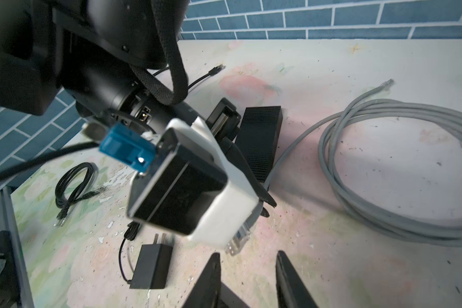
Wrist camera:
> Where, right or left, would the black plug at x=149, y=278 be in a top-bottom flipped copy of the picture? Format: JSON
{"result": "left"}
> If the black plug were pushed directly away from the centre of the photo, which way would it move in the image, left or right? Format: JSON
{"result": "left"}
